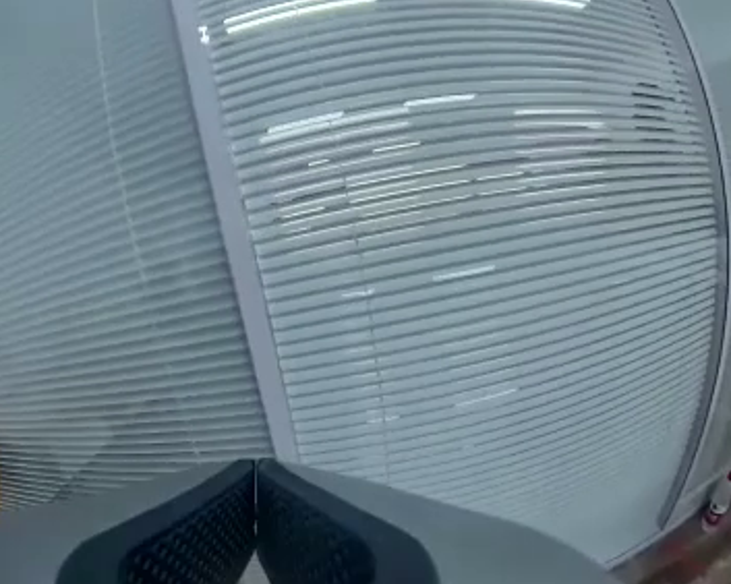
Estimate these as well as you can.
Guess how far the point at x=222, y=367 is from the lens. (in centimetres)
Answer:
about 38.4 centimetres
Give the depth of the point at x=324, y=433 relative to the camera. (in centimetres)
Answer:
about 42.4 centimetres
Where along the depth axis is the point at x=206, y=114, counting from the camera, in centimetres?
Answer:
about 33.5 centimetres
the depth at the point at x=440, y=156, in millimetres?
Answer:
about 394 millimetres
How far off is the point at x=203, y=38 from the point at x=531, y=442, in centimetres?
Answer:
about 76.1 centimetres
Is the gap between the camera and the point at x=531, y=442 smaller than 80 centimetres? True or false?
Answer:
true
